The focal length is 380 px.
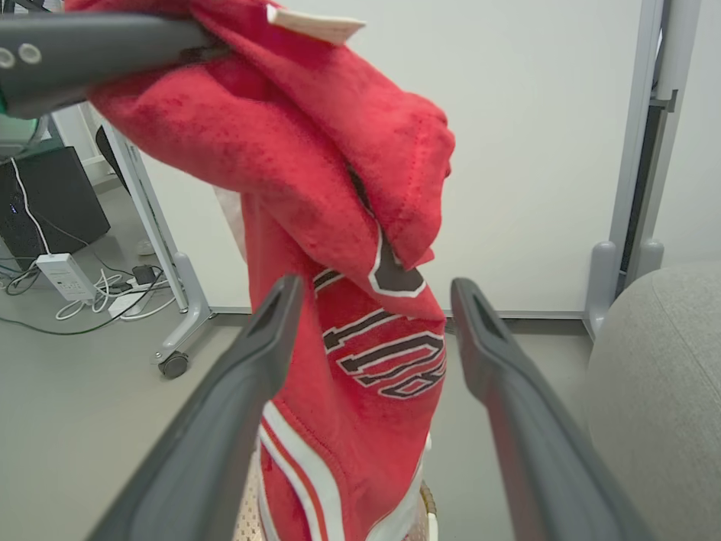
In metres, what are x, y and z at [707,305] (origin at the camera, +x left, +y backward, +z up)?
(-0.333, -0.331, -0.034)

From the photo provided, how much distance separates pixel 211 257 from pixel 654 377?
35.18 inches

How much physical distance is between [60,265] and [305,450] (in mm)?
1346

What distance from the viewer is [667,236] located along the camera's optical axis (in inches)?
25.35

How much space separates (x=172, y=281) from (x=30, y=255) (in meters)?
1.019

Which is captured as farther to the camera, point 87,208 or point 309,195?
point 87,208

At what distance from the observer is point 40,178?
5.593ft

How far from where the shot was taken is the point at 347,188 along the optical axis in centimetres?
12.6

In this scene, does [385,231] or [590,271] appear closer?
[385,231]

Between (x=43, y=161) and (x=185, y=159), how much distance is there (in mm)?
2165

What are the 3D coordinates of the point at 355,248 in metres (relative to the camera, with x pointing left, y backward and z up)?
(0.002, -0.125, 0.007)

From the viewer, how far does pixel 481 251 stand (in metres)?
0.749

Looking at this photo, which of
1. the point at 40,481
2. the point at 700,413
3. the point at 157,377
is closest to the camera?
the point at 700,413

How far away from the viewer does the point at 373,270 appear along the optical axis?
0.428 ft

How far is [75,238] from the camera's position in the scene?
6.187ft

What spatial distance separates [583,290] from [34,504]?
110.9 centimetres

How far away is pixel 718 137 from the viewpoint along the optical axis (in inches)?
21.46

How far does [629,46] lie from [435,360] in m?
0.639

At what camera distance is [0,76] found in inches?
3.54

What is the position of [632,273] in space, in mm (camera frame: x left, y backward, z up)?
(-528, -690, -5)

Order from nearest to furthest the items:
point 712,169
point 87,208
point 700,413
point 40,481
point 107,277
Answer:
1. point 700,413
2. point 712,169
3. point 40,481
4. point 107,277
5. point 87,208

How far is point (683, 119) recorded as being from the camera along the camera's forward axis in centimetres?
54.7
